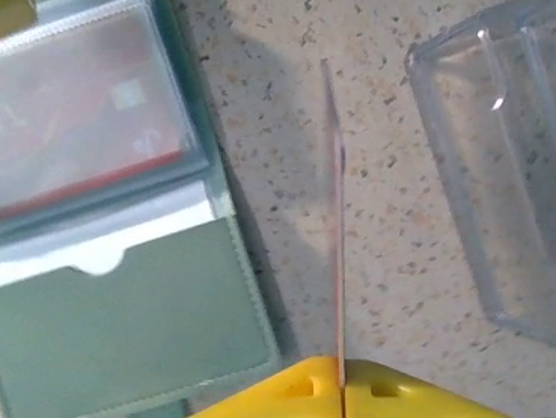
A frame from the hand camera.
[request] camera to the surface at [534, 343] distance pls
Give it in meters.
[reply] 0.211 m
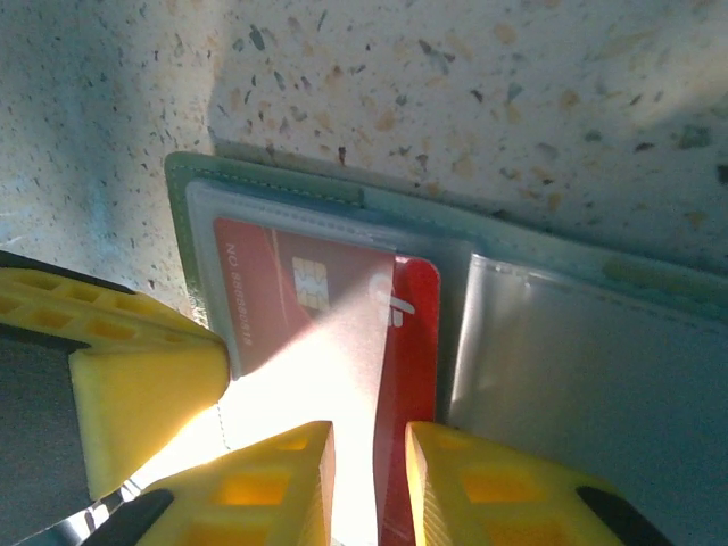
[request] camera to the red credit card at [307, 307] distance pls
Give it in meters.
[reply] 0.094 m
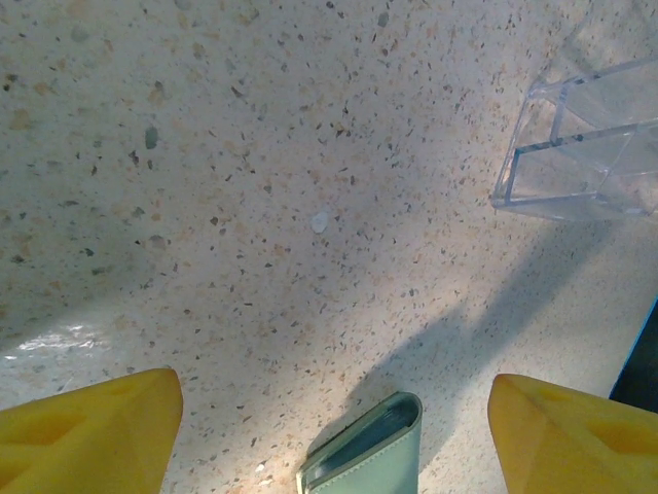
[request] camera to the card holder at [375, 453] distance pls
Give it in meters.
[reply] 0.199 m
